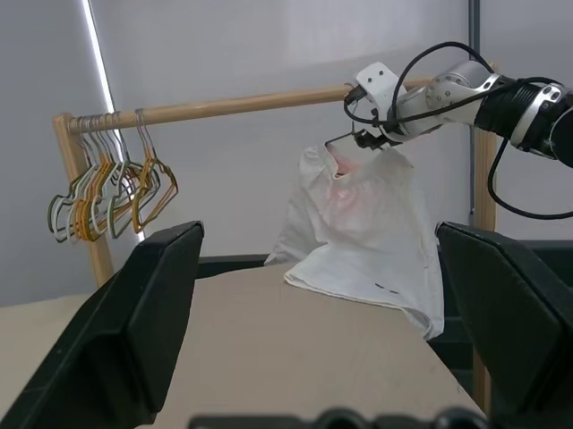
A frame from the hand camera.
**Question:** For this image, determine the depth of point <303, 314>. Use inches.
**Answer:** 19.6 inches

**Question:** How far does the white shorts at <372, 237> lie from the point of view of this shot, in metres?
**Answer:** 0.628 metres

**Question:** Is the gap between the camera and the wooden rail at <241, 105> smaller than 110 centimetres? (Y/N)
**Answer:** Y

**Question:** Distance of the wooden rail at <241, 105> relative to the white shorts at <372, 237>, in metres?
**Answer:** 0.328 metres

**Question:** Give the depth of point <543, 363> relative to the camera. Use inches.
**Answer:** 2.5 inches

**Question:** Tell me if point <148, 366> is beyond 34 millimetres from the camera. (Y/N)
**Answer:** Y

